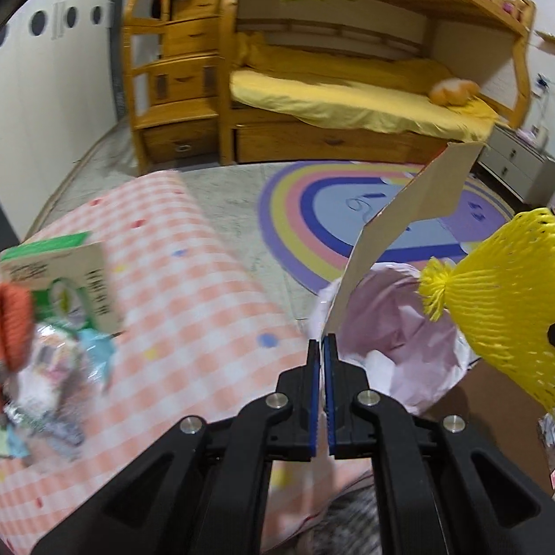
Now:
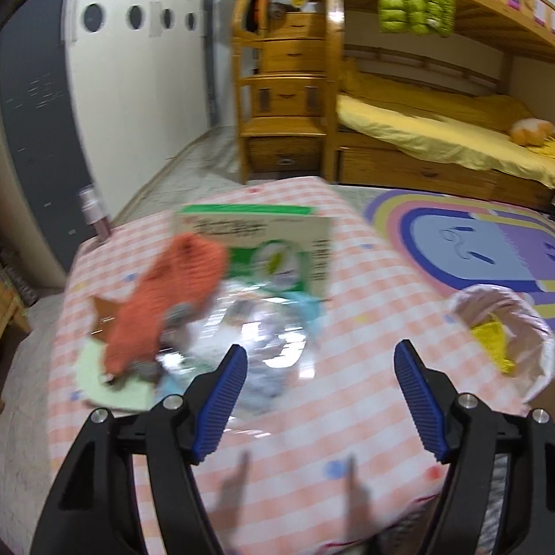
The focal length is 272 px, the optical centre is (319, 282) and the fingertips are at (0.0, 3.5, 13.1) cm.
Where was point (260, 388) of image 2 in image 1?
[65, 437]
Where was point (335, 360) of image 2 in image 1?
[122, 406]
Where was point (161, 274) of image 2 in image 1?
out of view
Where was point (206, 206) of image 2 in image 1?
[18, 249]
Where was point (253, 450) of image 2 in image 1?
[74, 495]
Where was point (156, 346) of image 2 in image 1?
[0, 399]
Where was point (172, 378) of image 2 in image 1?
[14, 428]
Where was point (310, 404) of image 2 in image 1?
[105, 454]
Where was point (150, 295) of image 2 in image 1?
out of view
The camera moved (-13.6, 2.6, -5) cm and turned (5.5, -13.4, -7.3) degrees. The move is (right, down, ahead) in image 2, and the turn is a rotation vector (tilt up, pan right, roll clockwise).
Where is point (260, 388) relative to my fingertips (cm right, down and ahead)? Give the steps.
In image 1: (65, 437)
Lens distortion: too large to triangulate
Depth by eye ≈ 19.9 cm
Right of the camera ≈ -4.6 cm
Down from the camera ≈ 8.3 cm
From the fingertips = (right, down, depth) - fingertips = (-4.6, 8.3, 19.9) - (0.0, 3.5, 13.1) = (-4.6, 4.8, 6.8) cm
Is that point where the fingertips would close? no
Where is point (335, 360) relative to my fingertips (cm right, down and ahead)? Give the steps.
In image 1: (122, 406)
Lens distortion: too large to triangulate
Depth by eye ≈ 22.2 cm
Right of the camera ≈ 1.3 cm
Down from the camera ≈ 6.6 cm
From the fingertips = (right, down, depth) - fingertips = (1.3, 6.6, 22.2) - (0.0, 3.5, 13.1) = (1.3, 3.1, 9.1) cm
Is that point where the fingertips would close? no
